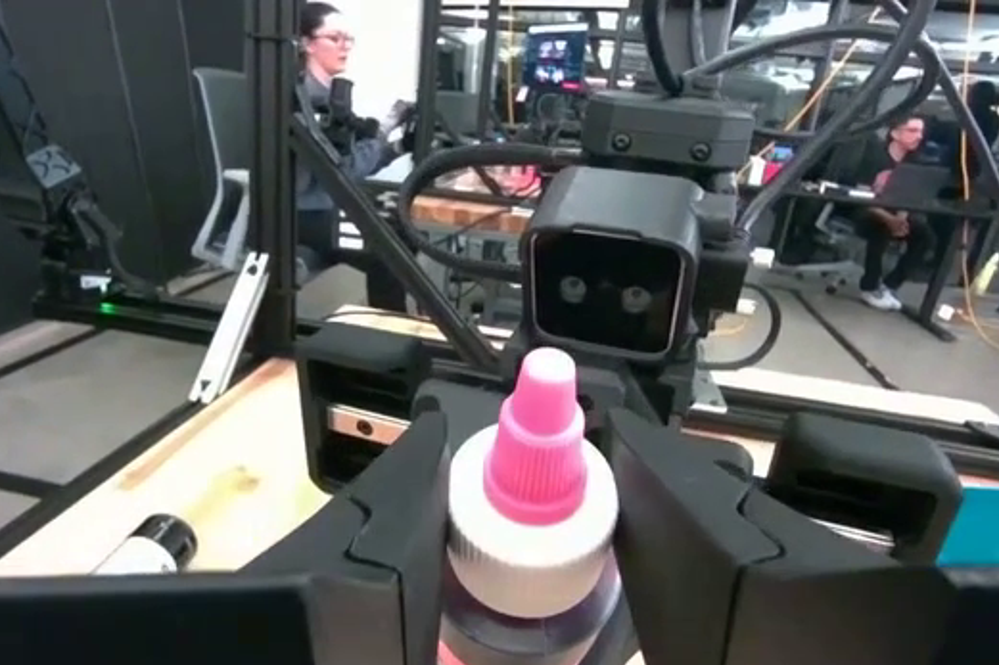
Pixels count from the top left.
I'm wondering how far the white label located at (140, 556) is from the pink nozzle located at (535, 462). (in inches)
12.1 inches.
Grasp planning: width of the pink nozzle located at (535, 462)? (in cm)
1.2 centimetres.
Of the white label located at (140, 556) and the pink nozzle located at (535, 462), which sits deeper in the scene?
The white label.
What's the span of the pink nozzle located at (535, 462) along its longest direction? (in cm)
2.4 centimetres.
